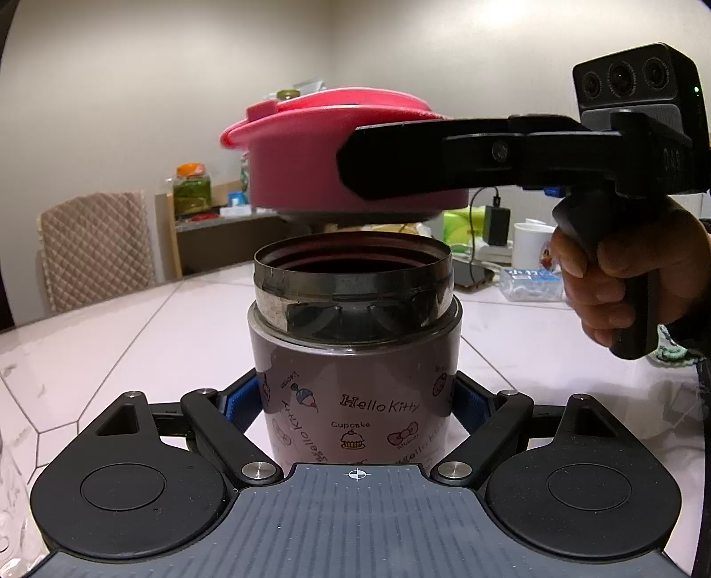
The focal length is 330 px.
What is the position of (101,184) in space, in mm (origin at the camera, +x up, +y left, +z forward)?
(399, 941, 918)

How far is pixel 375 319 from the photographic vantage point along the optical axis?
0.089 meters

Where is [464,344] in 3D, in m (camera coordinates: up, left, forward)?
(-0.051, -0.106, 0.313)

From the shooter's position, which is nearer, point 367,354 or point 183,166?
point 367,354

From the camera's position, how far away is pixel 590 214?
11.6 cm

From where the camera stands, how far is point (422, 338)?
9.4cm

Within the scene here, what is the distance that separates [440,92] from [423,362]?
123.2 centimetres

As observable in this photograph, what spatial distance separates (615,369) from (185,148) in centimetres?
140.7

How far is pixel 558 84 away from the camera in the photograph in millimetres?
713

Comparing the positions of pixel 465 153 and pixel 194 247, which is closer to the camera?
pixel 465 153

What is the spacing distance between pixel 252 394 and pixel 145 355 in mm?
256

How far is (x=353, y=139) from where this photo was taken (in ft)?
0.255

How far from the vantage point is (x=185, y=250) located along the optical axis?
1.087 m

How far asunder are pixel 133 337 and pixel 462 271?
45.9 cm

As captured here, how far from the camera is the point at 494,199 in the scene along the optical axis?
0.531 metres

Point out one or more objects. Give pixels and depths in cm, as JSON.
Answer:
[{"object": "white tiled table", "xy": [111, 338], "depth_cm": 32.2}, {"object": "brown printed steel bottle", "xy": [356, 356], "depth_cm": 8.9}]

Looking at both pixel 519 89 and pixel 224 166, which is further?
pixel 224 166

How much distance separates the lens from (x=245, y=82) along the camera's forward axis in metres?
1.162
